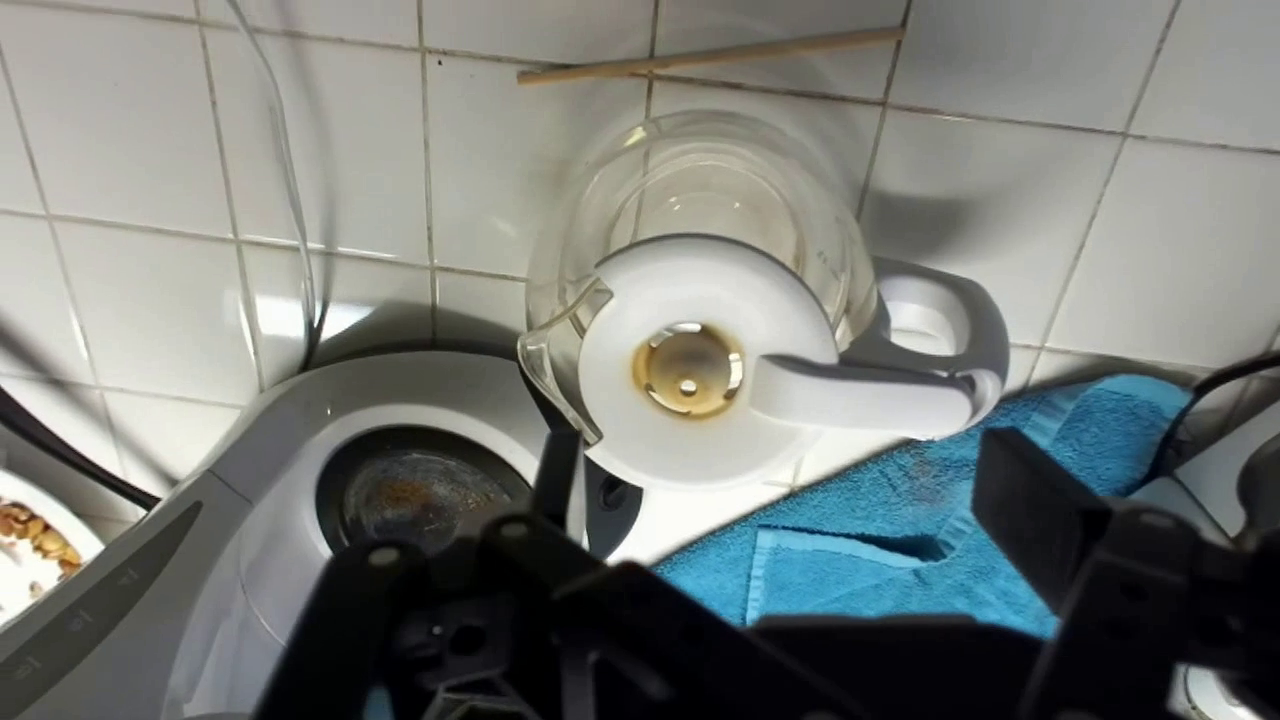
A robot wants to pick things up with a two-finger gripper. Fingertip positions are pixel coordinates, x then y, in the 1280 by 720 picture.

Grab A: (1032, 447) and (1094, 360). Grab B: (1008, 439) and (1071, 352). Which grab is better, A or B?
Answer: A

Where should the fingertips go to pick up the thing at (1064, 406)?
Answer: [[1012, 406], [1094, 406]]

